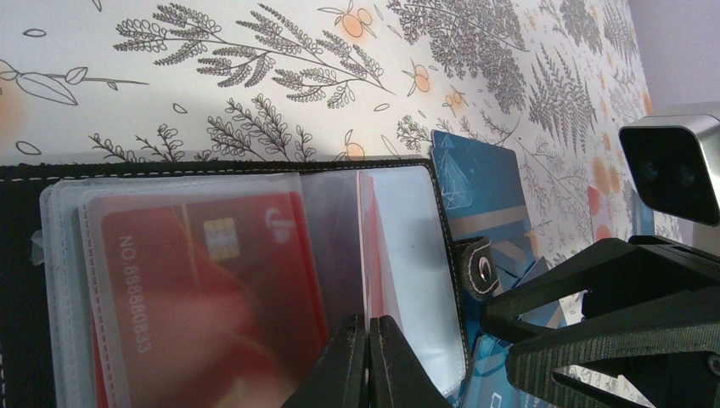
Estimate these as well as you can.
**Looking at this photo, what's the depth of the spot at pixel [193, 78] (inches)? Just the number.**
4.5

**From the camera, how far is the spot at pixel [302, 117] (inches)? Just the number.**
5.5

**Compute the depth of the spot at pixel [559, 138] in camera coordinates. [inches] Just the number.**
11.8

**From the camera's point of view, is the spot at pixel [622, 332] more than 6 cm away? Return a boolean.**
true

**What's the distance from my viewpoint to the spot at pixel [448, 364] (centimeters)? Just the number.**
15.0

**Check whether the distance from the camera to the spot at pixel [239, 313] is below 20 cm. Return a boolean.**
true

